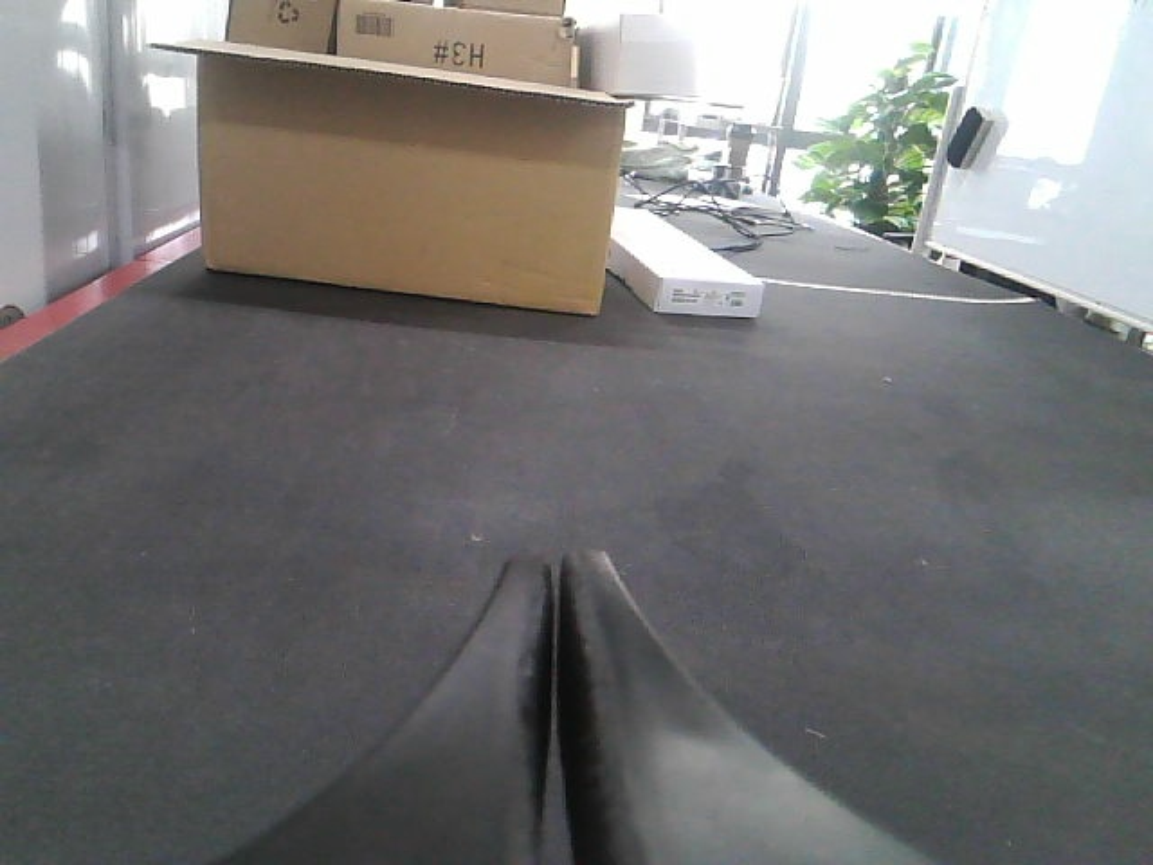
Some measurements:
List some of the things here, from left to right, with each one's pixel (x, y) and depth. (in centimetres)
1. large brown cardboard box: [348, 172], 94.5 cm
2. small brown cardboard box: [521, 47], 93.9 cm
3. white box: [669, 269], 110.4 cm
4. black whiteboard eraser: [973, 128], 166.7 cm
5. whiteboard: [1058, 199], 145.2 cm

